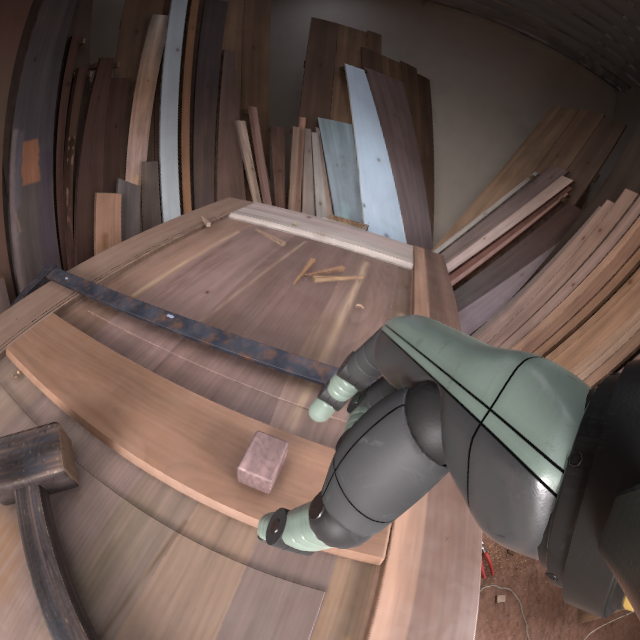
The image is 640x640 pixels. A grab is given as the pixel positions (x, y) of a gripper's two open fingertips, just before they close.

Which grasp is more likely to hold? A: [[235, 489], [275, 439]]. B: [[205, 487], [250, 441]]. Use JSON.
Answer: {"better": "A", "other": "finger_hits_object"}

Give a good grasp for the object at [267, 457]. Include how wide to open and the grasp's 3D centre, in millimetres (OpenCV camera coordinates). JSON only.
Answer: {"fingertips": [[236, 456], [289, 477]], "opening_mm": 58, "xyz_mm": [-58, 149, 281]}

